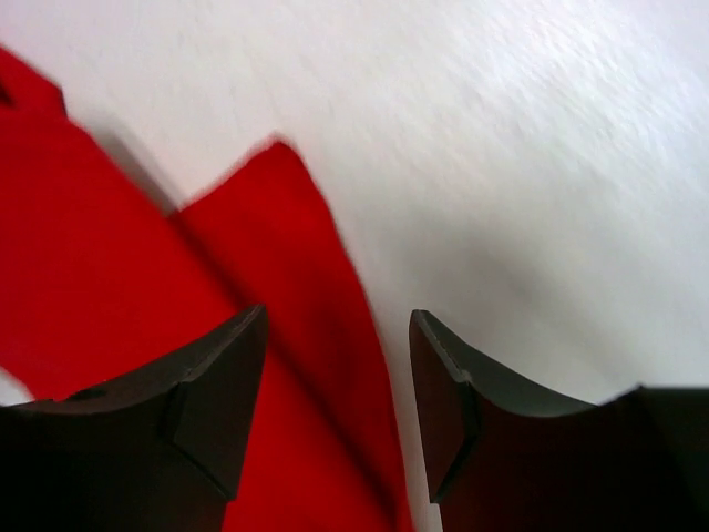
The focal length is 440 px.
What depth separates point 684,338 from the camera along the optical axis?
0.482ft

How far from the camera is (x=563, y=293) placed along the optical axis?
0.157m

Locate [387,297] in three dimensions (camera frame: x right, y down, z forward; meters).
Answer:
(0.013, 0.010, 0.181)

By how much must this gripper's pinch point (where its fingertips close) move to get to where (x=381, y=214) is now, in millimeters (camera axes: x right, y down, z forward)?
(17, -40, 25)

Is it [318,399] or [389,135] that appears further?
[318,399]

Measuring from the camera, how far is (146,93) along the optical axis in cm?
20.2

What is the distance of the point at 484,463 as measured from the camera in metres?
0.067

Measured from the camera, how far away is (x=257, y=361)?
139 millimetres

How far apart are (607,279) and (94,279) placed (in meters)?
0.243

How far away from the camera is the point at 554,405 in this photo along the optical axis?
0.226ft

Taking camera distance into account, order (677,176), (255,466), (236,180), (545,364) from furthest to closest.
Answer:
(255,466), (236,180), (545,364), (677,176)

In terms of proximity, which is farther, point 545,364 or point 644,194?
point 545,364

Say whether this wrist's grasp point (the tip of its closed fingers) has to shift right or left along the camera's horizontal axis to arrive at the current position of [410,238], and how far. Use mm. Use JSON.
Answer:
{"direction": "right", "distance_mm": 28}

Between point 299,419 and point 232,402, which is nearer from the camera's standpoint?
point 232,402

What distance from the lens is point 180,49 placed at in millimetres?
191

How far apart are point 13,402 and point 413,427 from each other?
0.270m

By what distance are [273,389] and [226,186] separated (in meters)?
0.098

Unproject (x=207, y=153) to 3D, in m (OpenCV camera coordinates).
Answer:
(-0.067, -0.054, 0.197)

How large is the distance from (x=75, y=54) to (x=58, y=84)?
19mm

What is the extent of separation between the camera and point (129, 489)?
0.210 ft

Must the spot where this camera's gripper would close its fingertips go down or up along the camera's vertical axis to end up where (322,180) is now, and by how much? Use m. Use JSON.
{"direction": "up", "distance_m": 0.055}

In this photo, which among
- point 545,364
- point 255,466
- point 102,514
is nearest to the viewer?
point 102,514

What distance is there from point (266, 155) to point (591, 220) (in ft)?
0.424

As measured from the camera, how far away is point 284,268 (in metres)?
0.194

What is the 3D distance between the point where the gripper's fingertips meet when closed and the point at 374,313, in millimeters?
38

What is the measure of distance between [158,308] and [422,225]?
0.146 metres

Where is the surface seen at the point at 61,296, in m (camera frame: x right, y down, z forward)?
(-0.165, 0.013, 0.241)
